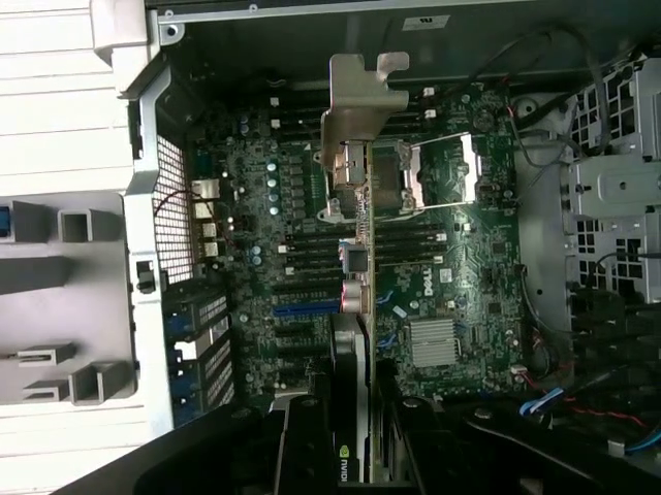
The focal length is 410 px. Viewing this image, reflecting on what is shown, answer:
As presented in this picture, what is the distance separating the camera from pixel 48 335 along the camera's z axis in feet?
1.32

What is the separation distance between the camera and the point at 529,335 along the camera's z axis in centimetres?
39.6

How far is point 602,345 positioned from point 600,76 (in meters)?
0.21

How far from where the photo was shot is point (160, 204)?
0.28 metres

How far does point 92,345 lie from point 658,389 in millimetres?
506

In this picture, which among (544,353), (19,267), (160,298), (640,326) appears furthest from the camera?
(544,353)

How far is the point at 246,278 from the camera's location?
39.0cm

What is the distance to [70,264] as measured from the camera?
0.40m

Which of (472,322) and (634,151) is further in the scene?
(472,322)

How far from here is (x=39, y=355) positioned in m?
0.38

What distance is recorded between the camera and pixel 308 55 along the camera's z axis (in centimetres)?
31.7

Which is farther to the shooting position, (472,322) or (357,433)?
(472,322)

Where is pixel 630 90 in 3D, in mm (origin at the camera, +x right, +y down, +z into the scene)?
(244, -132, 326)

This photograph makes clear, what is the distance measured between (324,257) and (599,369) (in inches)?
9.78

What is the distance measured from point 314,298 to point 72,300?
24.4 centimetres

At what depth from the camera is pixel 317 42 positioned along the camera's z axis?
0.29 meters

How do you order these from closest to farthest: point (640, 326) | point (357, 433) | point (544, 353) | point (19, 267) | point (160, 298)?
point (357, 433) → point (160, 298) → point (640, 326) → point (19, 267) → point (544, 353)

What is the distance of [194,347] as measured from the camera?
284 millimetres

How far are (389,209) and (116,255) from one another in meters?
0.28

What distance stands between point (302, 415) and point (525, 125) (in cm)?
40.0

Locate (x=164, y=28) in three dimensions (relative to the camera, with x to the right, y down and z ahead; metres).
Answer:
(-0.098, -0.134, 0.239)

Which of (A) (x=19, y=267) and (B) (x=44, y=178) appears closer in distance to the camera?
(A) (x=19, y=267)

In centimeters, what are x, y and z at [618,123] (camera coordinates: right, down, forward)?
(24.5, -11.0, 34.1)
